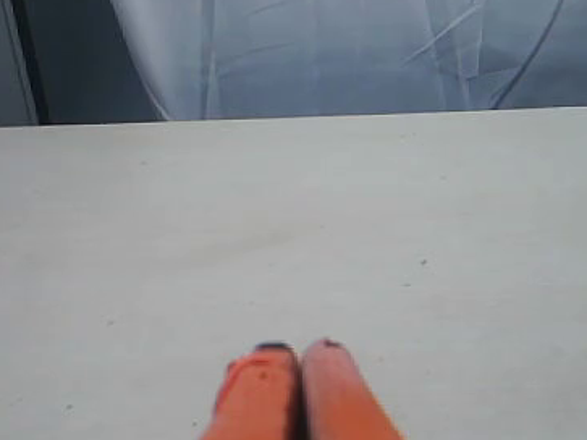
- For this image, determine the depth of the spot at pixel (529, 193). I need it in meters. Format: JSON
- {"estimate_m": 0.555}
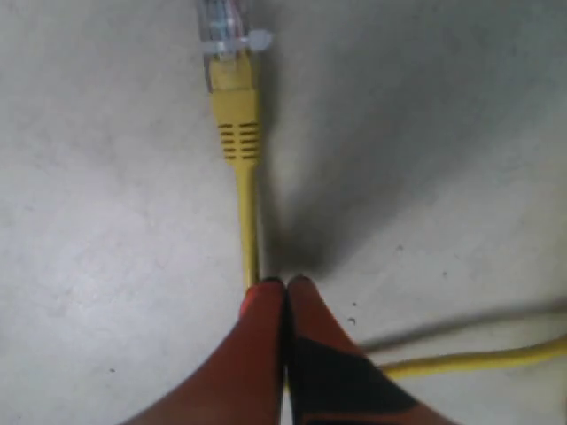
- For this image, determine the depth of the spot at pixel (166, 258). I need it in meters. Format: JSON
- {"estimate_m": 0.126}
